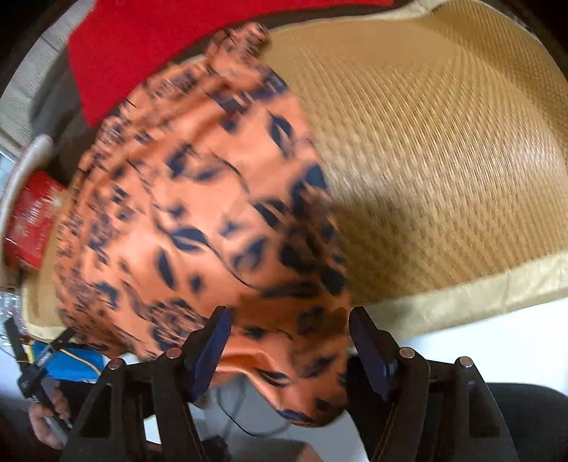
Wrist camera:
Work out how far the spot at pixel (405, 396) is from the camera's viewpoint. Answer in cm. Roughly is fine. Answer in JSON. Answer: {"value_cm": 5}
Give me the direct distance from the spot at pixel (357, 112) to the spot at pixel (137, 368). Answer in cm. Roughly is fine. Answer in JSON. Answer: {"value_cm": 19}
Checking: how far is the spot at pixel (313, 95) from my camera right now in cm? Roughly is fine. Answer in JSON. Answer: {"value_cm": 13}
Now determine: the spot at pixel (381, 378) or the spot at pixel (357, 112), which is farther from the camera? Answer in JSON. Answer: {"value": "spot at pixel (357, 112)"}
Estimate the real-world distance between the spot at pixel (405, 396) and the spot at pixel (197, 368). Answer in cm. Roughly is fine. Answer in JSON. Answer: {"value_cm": 7}
